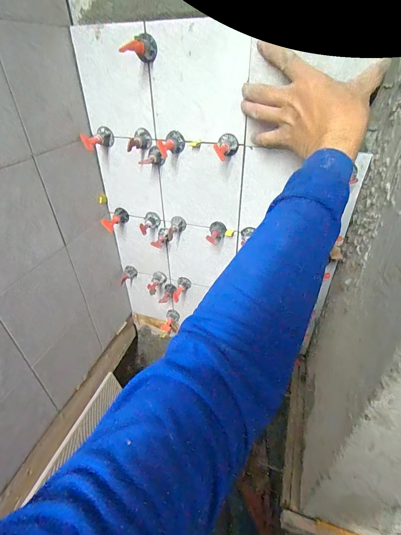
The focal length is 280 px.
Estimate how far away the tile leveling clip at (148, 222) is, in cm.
54.7
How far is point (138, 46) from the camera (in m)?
0.36
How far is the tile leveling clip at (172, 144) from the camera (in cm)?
43.7
